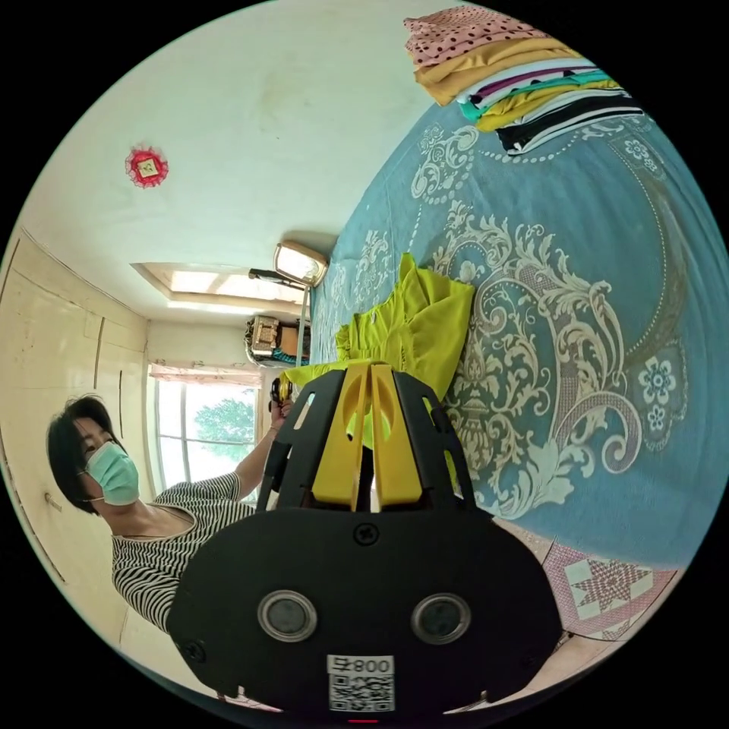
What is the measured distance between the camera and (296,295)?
299.3 centimetres

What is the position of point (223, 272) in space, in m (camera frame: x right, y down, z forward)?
(-1.753, -1.192, 2.099)

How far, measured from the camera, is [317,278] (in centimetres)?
186.8

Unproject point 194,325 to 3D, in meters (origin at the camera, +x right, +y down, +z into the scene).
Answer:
(-3.799, -0.997, 3.731)

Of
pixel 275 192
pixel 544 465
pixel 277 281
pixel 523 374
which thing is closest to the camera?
pixel 544 465

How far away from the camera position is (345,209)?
1146mm

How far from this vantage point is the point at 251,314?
11.391 ft

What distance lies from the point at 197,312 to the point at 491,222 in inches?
182.79

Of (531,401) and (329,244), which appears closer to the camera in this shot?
(531,401)

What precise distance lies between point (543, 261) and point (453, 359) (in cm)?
23.4

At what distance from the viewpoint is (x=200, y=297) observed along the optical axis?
2.74 meters

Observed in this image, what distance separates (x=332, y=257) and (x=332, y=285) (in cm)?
28.6

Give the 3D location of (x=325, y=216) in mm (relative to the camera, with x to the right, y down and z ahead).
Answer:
(-285, -1057, 1220)

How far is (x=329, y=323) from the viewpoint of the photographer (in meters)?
1.47

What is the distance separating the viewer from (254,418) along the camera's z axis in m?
4.50

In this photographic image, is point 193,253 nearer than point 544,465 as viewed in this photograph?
No

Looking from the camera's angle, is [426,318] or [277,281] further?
[277,281]

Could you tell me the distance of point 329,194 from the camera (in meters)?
1.01

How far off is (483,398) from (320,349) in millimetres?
1463

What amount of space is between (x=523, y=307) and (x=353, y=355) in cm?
73.3

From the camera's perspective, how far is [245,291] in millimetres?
2816

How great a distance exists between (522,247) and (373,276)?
2.149 ft

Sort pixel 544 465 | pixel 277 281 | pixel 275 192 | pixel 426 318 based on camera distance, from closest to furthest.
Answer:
pixel 544 465 → pixel 426 318 → pixel 275 192 → pixel 277 281
